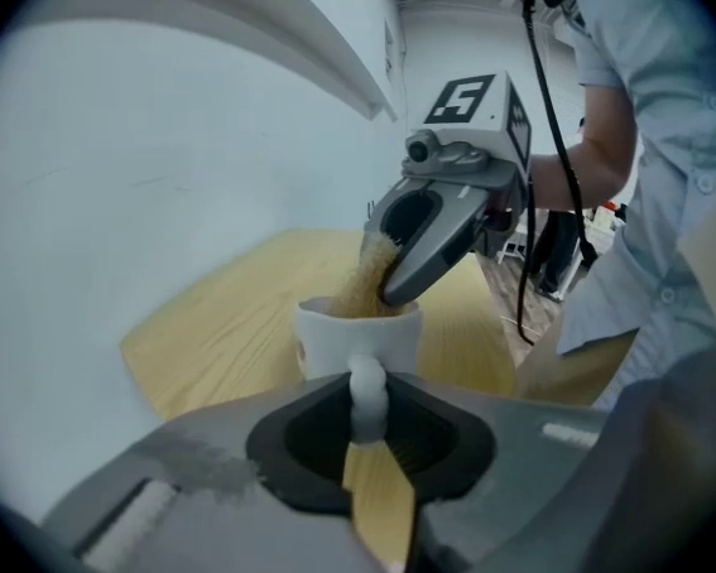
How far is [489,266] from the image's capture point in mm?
1696

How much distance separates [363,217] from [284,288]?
4.596 ft

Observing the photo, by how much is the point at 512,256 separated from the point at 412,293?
257.0cm

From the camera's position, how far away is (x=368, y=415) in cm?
8.7

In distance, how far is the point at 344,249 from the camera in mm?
477

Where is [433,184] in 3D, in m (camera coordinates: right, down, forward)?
(0.059, -0.079, 0.131)

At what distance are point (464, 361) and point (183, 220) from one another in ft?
1.848

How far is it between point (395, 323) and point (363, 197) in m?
1.599

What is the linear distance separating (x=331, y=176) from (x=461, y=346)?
3.334ft

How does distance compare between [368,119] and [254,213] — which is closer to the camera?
[254,213]

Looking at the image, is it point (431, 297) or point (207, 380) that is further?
point (431, 297)

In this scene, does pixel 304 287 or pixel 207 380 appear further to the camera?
pixel 304 287

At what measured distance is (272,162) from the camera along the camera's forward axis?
51.9 cm

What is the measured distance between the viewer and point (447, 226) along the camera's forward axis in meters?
0.109

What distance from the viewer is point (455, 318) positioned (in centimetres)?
25.7

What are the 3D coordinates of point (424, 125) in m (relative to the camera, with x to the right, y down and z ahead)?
(0.055, -0.130, 0.119)

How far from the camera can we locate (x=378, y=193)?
1831 millimetres

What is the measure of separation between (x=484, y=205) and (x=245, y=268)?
45.8 cm

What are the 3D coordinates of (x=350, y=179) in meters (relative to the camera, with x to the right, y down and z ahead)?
(-0.052, -0.725, 1.176)

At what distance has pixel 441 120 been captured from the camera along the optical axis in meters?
0.107

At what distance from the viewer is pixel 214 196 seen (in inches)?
14.58

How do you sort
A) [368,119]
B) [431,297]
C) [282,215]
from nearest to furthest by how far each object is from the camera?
[431,297]
[282,215]
[368,119]

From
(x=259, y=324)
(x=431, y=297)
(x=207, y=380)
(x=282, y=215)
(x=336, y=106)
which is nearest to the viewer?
(x=207, y=380)
